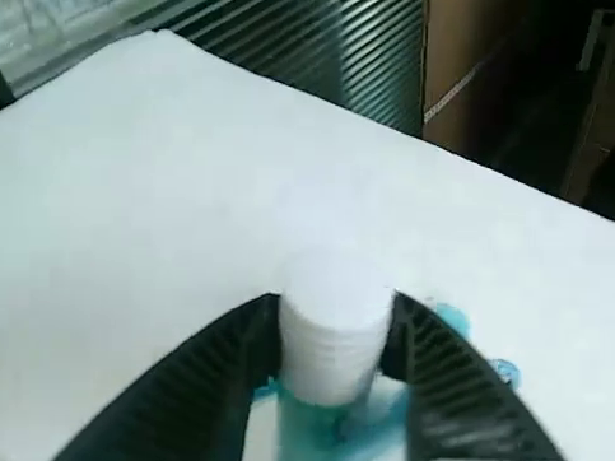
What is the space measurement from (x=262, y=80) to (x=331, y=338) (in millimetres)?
458

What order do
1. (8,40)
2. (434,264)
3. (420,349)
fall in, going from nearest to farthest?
(420,349) → (434,264) → (8,40)

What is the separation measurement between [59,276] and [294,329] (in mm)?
330

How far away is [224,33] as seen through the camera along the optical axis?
81.0cm

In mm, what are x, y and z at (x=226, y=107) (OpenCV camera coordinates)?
(-74, -111, 521)

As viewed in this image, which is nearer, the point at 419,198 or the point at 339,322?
the point at 339,322

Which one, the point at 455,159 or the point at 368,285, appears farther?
the point at 455,159

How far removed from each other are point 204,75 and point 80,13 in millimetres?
195

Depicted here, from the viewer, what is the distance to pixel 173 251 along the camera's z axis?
415 millimetres

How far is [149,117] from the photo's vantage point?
1.703 ft

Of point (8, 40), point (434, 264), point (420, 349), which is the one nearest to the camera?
point (420, 349)

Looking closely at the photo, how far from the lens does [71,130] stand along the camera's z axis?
0.515 m

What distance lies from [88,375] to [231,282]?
0.340 ft

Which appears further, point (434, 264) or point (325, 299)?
point (434, 264)

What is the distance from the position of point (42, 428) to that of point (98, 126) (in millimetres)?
274

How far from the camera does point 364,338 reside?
121mm

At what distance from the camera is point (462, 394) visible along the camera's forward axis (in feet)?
0.328

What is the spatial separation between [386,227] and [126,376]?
19.9cm

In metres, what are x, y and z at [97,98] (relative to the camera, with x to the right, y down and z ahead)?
(-0.196, -0.123, 0.544)

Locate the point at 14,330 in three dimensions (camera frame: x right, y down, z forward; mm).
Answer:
(-190, 65, 382)

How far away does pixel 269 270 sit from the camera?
397 mm

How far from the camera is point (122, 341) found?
369 millimetres

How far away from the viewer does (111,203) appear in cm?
45.1
